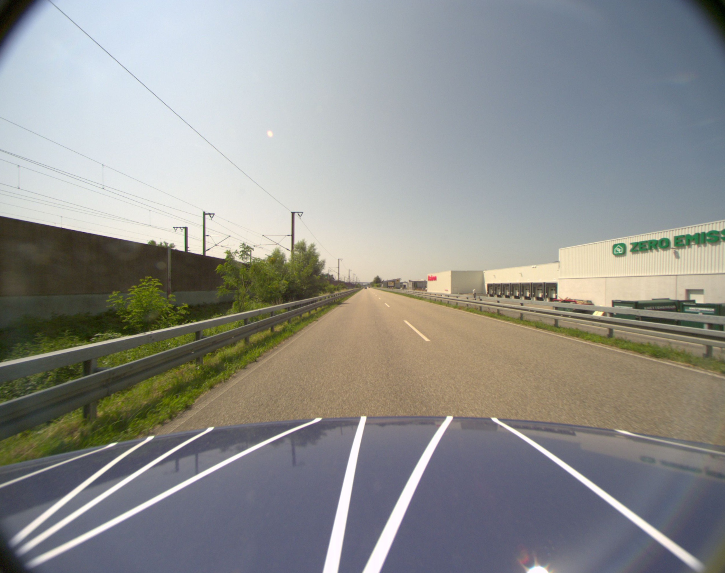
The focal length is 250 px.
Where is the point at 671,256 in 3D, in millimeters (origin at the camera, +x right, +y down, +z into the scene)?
(27535, -2925, 22799)

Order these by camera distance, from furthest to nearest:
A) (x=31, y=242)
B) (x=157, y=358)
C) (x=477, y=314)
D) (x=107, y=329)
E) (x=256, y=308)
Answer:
1. (x=256, y=308)
2. (x=477, y=314)
3. (x=107, y=329)
4. (x=31, y=242)
5. (x=157, y=358)

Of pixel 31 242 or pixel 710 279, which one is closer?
pixel 31 242

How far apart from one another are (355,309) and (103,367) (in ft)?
49.1

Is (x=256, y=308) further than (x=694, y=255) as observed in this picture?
No

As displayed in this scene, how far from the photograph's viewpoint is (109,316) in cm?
989

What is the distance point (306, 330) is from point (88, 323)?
755cm

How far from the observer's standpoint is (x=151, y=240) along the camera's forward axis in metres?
50.2

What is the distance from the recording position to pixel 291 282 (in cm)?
1944

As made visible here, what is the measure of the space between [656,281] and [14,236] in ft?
134

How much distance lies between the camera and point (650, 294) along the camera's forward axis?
24.3 m

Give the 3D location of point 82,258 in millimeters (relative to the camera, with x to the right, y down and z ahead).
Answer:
(-9980, -1081, 9044)

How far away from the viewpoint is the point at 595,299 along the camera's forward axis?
1169 inches

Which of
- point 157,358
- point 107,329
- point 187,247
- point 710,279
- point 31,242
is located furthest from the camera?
point 187,247

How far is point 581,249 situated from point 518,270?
126 feet

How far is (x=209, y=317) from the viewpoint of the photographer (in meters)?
14.1

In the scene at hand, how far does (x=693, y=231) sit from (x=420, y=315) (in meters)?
26.4

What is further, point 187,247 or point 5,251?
point 187,247

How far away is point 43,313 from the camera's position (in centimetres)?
794

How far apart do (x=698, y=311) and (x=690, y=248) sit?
8460 millimetres

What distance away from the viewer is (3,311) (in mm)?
7077

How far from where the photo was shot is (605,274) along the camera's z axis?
28588 mm

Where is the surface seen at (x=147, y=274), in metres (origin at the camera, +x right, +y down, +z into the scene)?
(-9.96, -0.68, 11.70)
